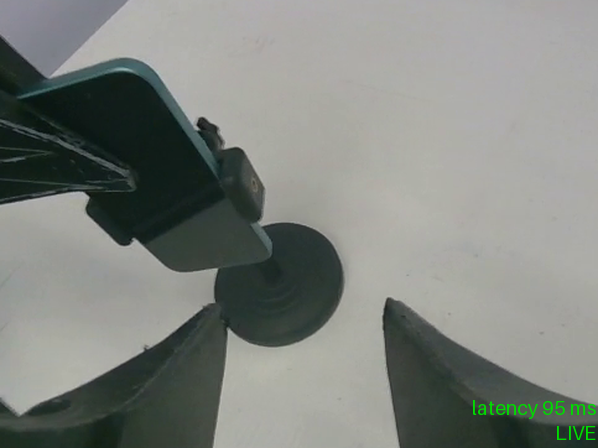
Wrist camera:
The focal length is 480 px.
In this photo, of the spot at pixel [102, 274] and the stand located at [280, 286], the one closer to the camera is the stand located at [280, 286].
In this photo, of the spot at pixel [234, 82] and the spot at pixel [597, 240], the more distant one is the spot at pixel [234, 82].
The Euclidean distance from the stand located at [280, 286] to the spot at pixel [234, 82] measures 28.9 cm.
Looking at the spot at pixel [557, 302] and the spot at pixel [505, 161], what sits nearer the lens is the spot at pixel [557, 302].
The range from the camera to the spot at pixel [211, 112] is 55.6 cm.
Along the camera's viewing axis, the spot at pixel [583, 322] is 33.4 cm out.
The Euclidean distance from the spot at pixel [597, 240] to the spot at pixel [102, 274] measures 43.2 cm.
